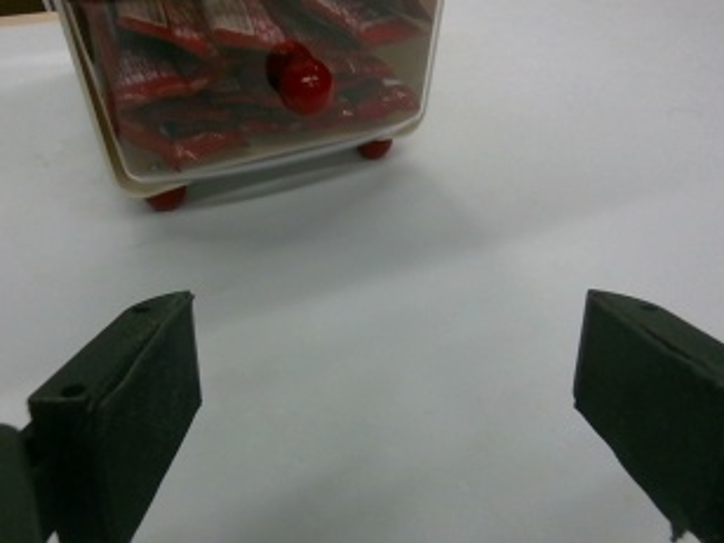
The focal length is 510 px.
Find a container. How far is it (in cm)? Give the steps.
Position in the image: (236, 88)
Endpoints: (90, 104), (426, 104)
Size in pixels = 426 − 90 = 336 px
Physical size ≈ 12.2 cm
Distance = focal length × physical size / size in pixels = 510 × 12.2 / 336 = 18.5 cm
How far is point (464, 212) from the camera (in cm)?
20.7
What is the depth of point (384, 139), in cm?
22.4
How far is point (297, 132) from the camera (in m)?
0.189
